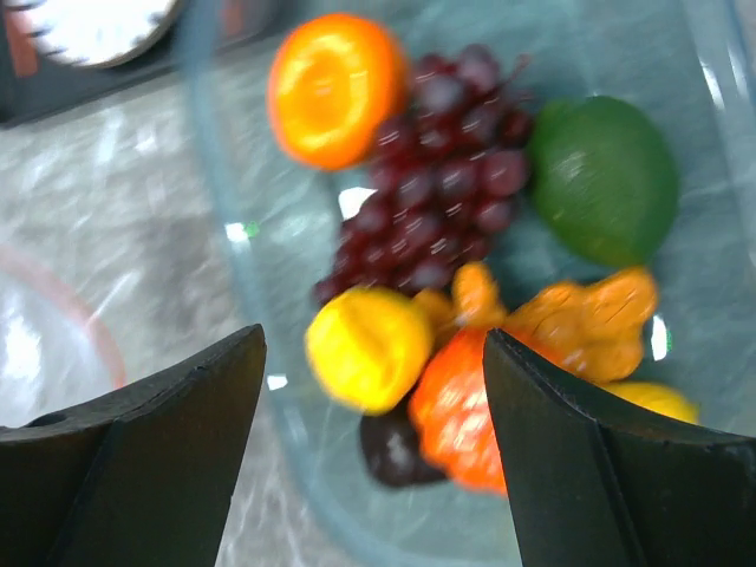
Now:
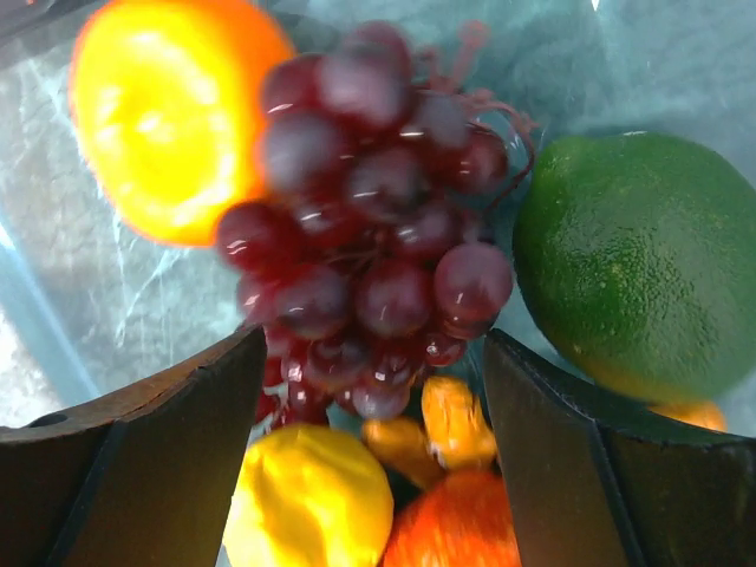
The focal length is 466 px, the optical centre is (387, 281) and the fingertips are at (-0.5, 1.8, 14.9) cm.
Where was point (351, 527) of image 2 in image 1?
[405, 336]
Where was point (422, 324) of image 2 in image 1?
[472, 193]
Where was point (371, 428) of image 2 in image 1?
[421, 295]
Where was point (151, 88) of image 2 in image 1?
[323, 65]
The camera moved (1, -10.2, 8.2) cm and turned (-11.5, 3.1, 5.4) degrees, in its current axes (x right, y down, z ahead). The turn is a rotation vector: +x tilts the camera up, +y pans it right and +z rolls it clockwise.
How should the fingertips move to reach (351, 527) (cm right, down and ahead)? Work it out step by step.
In image 1: (405, 336)
Lens distortion: small
Without the rotation = (405, 336) rotated by (11.5, -3.1, -5.4) degrees = (380, 241)
Disparity in y = 241 - 527 = -286 px
Pixels from centre = 241 - 281 = -40 px
Depth = (focal length × move down - pixels from centre × move ahead) / disparity = (466 × (-10.2) - (-40) × 8.2) / (-286) = (-4753.2 - (-328)) / (-286) = -4425.2 / (-286) = 15.5 cm
Right of the camera = (x - centre x) × depth / focal length = (351 - 387) × 15.5 / 466 = -1.2 cm
Down from the camera = (y - centre y) × depth / focal length = (527 - 281) × 15.5 / 466 = 8.2 cm
Offset = (right, down, depth) - fingertips = (-1.2, 8.2, 15.5) - (-0.5, 1.8, 14.9) = (-0.7, 6.4, 0.6) cm
Is that point where the fingertips would close? no
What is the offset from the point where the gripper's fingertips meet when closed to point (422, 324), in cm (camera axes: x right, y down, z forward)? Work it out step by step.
In image 1: (472, 193)
Lens distortion: small
Without the rotation = (472, 193) rotated by (11.5, -3.1, -5.4) degrees = (437, 85)
Disparity in y = 85 - 324 = -239 px
Pixels from centre = 85 - 281 = -196 px
Depth = (focal length × move down - pixels from centre × move ahead) / disparity = (466 × (-10.2) - (-196) × 8.2) / (-239) = (-4753.2 - (-1607.2)) / (-239) = -3146 / (-239) = 13.2 cm
Right of the camera = (x - centre x) × depth / focal length = (422 - 387) × 13.2 / 466 = 1.0 cm
Down from the camera = (y - centre y) × depth / focal length = (324 - 281) × 13.2 / 466 = 1.2 cm
Offset = (right, down, depth) - fingertips = (1.0, 1.2, 13.2) - (-0.5, 1.8, 14.9) = (1.5, -0.6, -1.7) cm
Is that point where the fingertips would close? maybe
